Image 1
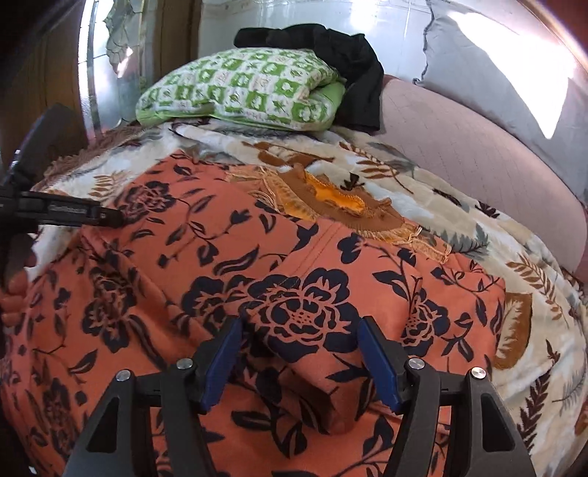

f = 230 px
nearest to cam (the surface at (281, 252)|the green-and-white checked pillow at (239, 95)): the surface at (281, 252)
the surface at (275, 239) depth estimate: 194 millimeters
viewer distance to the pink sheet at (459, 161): 325 millimeters
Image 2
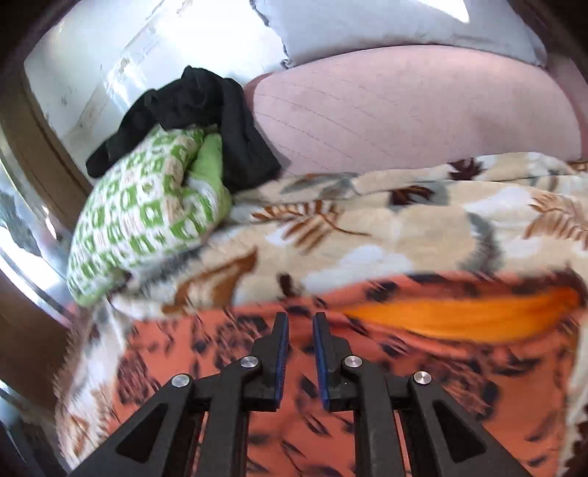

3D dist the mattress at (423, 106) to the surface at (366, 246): 206 millimeters
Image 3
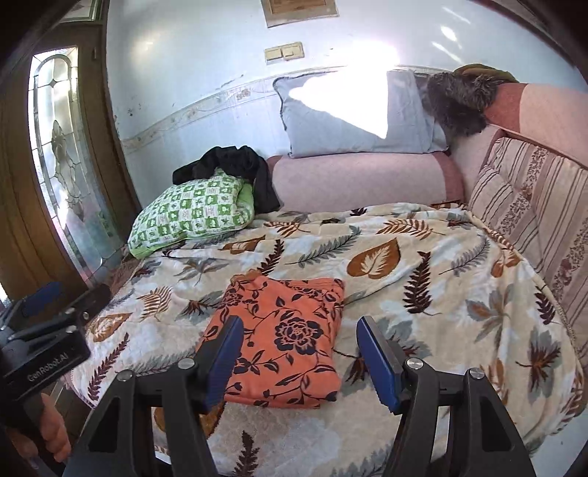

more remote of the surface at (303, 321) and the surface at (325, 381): the surface at (303, 321)
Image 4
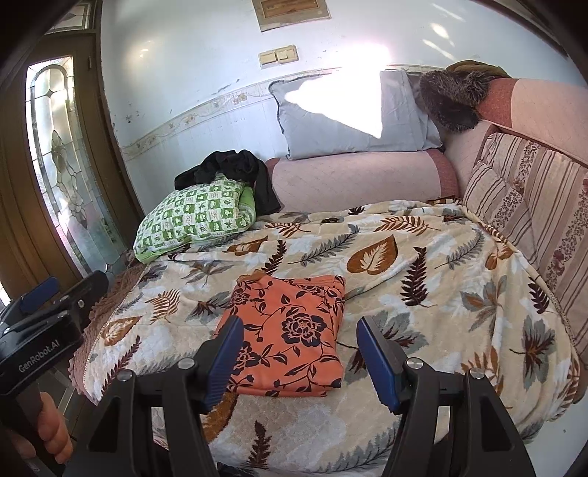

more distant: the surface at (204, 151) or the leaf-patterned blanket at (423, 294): the surface at (204, 151)
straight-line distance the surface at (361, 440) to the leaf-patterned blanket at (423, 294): 318 millimeters
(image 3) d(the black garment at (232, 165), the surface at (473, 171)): 921 millimeters
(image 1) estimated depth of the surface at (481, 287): 173 millimeters
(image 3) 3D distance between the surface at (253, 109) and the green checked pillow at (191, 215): 588 millimeters
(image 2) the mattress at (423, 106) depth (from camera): 210 millimeters
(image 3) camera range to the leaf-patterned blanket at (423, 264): 486 millimeters
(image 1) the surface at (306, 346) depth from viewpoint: 112 millimeters
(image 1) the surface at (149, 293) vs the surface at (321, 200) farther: the surface at (321, 200)
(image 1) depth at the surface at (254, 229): 198 millimeters
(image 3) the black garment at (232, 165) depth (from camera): 781 millimeters
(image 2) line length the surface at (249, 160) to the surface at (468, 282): 315 millimeters
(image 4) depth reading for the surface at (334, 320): 369 millimeters
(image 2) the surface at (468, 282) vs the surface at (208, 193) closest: the surface at (468, 282)
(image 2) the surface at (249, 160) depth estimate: 304 millimeters
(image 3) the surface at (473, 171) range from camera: 605 millimeters
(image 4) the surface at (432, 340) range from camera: 330 millimeters
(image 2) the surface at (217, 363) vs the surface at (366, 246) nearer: the surface at (217, 363)
